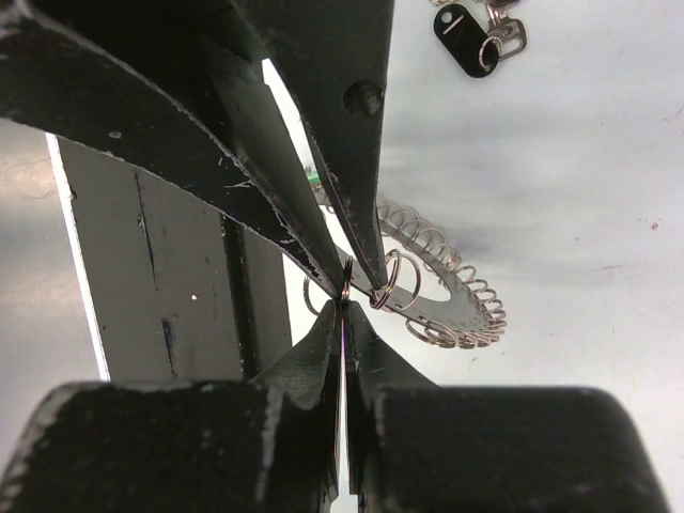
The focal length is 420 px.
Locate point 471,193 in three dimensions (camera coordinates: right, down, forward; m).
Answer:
(0.083, -0.043, 0.277)

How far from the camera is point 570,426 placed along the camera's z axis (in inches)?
1.26

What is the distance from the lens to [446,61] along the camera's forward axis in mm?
259

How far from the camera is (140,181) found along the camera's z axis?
303 millimetres

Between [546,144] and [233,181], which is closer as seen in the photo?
[233,181]

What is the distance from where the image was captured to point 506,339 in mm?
298

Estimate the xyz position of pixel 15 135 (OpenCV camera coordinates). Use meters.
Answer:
(-0.250, -0.093, 0.312)

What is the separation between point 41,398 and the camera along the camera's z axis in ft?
1.22

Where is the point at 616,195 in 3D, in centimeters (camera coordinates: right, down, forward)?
(17.2, -4.1, 26.4)

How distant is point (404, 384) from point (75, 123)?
0.07m

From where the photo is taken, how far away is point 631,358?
289mm

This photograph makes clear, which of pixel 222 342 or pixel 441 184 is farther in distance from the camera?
pixel 222 342

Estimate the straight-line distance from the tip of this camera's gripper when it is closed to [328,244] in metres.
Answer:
0.02

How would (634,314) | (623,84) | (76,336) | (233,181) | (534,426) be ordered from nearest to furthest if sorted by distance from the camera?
(534,426) → (233,181) → (623,84) → (634,314) → (76,336)

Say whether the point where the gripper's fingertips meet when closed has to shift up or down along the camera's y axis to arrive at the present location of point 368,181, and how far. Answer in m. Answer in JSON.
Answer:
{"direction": "up", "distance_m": 0.035}

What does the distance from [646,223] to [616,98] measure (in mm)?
81

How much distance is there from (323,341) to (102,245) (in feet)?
0.94

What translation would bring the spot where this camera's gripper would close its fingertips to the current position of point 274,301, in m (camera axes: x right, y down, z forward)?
(-0.055, 0.016, 0.174)

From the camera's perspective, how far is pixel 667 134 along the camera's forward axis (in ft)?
0.82

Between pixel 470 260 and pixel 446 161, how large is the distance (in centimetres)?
6.9

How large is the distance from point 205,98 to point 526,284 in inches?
10.32

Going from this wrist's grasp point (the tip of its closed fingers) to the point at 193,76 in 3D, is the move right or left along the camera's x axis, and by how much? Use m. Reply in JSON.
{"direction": "left", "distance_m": 0.026}

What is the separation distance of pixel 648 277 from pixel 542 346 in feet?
0.27

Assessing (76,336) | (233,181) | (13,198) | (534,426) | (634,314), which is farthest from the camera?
(76,336)

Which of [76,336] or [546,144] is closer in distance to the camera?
[546,144]

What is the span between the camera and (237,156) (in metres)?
0.09

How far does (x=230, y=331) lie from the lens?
0.33 m
